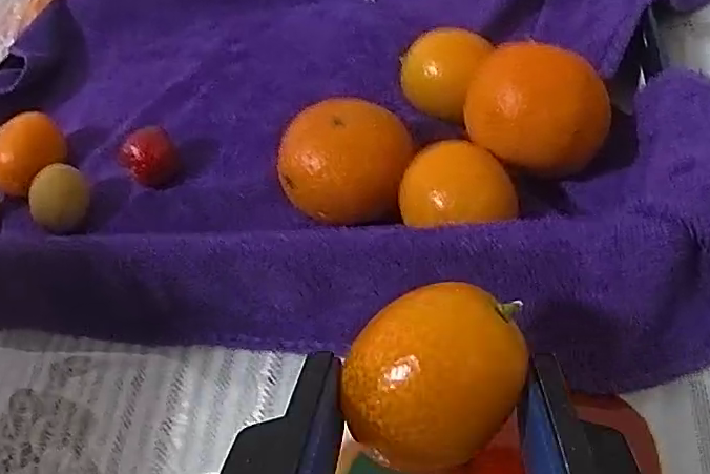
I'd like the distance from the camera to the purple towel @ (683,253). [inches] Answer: 5.3 inches.
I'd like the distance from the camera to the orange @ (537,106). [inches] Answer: 6.7 inches.
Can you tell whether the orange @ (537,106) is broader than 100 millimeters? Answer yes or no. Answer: No.
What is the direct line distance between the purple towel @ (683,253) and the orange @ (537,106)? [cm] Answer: 5.8 centimeters.
